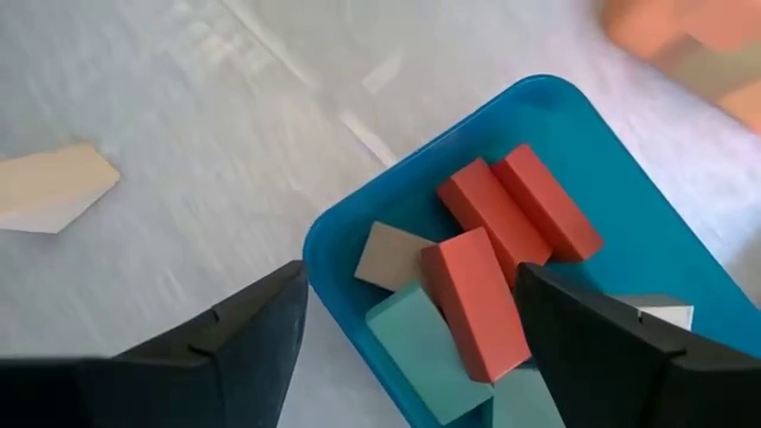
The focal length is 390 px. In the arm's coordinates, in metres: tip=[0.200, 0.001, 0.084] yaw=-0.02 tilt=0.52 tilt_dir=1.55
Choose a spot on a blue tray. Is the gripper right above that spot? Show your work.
Blue tray: pixel (654, 259)
Where the gripper would land: (401, 278)
Gap right in the picture ≈ 0.107 m
Gap up in the picture ≈ 0.007 m
Picture right, in the arm's axes = (cos(yaw), sin(yaw)) = (cos(-0.02), sin(-0.02)) = (1.000, -0.020)
Picture up, in the arm's axes = (-sin(yaw), cos(yaw)) = (0.020, 1.000)
Move = gap right × picture right + gap up × picture up = 0.107 × (1.000, -0.020) + 0.007 × (0.020, 1.000) = (0.107, 0.005) m
New position = tip + move = (0.200, 0.001) + (0.107, 0.005) = (0.307, 0.006) m
Distance to move = √(0.107² + 0.005²) = 0.107 m
Lined up (within 0.02 m)? 0.107 ≥ 0.02, so no
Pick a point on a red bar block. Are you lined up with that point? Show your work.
Red bar block: pixel (469, 287)
Where the gripper would land: (401, 278)
Gap right in the picture ≈ 0.027 m
Gap up in the picture ≈ -0.004 m
Picture right, in the arm's axes = (cos(yaw), sin(yaw)) = (cos(-0.02), sin(-0.02)) = (1.000, -0.020)
Picture up, in the arm's axes = (-sin(yaw), cos(yaw)) = (0.020, 1.000)
Move = gap right × picture right + gap up × picture up = 0.027 × (1.000, -0.020) + (-0.004) × (0.020, 1.000) = (0.027, -0.005) m
New position = tip + move = (0.200, 0.001) + (0.027, -0.005) = (0.227, -0.004) m
Distance to move = √(0.027² + (-0.005)²) = 0.027 m
Lined up (within 0.02 m)? 0.027 ≥ 0.02, so no
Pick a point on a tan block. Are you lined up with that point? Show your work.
Tan block: pixel (54, 183)
Where the gripper would land: (401, 278)
Gap right in the picture ≈ -0.166 m
Gap up in the picture ≈ 0.043 m
Picture right, in the arm's axes = (cos(yaw), sin(yaw)) = (cos(-0.02), sin(-0.02)) = (1.000, -0.020)
Picture up, in the arm's axes = (-sin(yaw), cos(yaw)) = (0.020, 1.000)
Move = gap right × picture right + gap up × picture up = -0.166 × (1.000, -0.020) + 0.043 × (0.020, 1.000) = (-0.165, 0.046) m
New position = tip + move = (0.200, 0.001) + (-0.165, 0.046) = (0.035, 0.047) m
Distance to move = √((-0.165)² + 0.046²) = 0.171 m
Lined up (within 0.02 m)? 0.171 ≥ 0.02, so no
